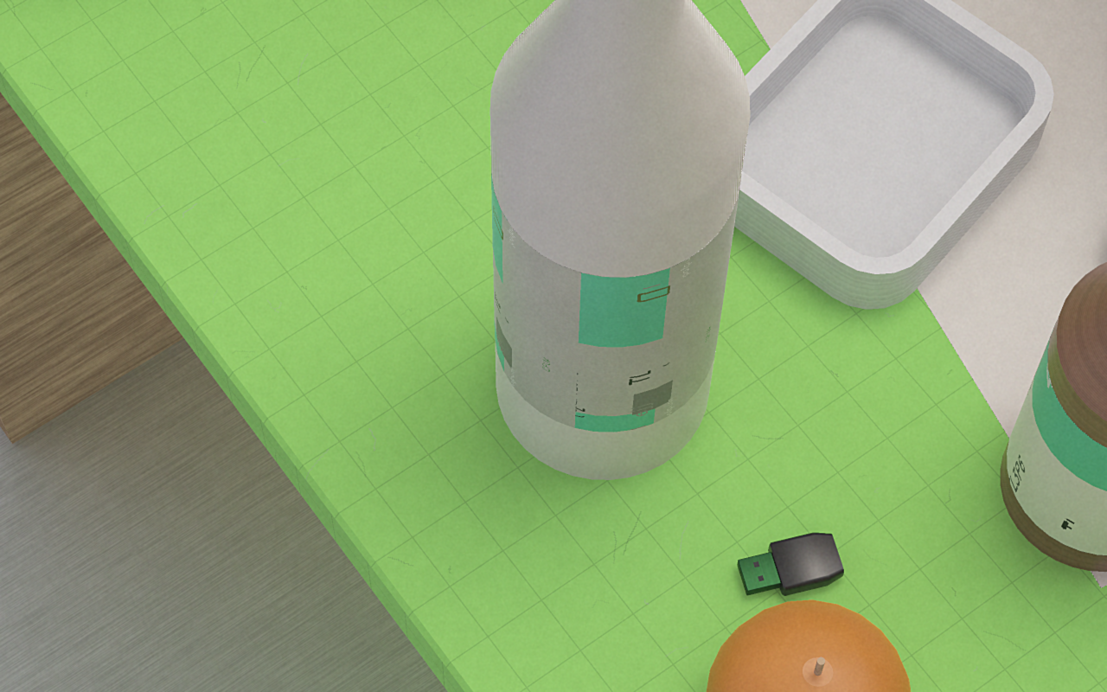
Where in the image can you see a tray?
(884,141)

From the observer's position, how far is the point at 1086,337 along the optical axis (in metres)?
0.800

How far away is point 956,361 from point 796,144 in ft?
0.338

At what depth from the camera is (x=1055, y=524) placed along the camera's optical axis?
2.866ft

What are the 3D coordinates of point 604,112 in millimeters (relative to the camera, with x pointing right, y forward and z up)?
(14, 718, 65)

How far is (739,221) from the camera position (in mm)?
947

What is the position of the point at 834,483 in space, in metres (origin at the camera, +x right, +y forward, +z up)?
(0.098, 0.907, -0.048)

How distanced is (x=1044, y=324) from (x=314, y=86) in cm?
28.5

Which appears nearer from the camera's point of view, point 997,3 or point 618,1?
point 618,1

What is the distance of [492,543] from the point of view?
89.6 cm

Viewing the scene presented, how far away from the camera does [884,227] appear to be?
94.9 cm

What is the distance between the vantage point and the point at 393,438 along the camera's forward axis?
913mm

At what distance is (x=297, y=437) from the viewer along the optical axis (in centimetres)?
91.3

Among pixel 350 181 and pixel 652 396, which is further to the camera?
pixel 350 181

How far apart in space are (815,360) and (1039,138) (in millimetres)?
123

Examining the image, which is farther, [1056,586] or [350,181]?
[350,181]

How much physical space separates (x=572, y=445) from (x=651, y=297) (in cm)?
11.1

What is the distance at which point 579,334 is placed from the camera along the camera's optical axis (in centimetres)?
80.9
